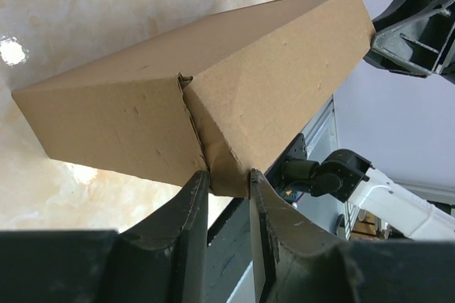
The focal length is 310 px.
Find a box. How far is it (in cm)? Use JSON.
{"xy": [215, 94], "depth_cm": 14.0}
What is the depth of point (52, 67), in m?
0.254
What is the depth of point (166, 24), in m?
0.346
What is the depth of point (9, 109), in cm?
23.1
